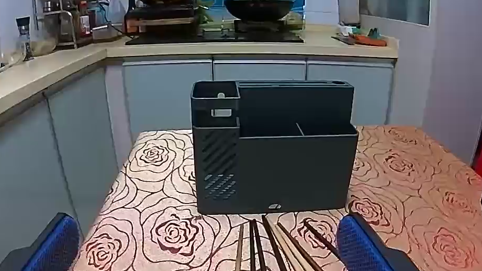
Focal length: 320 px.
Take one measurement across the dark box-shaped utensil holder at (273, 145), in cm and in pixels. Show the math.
Physical size: about 17.2 cm
Edges: (274, 81), (274, 211)
Apparent size = 211 - 81 = 130 px
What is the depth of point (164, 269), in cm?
33.1
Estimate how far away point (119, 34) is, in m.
1.611
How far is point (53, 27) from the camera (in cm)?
133.7
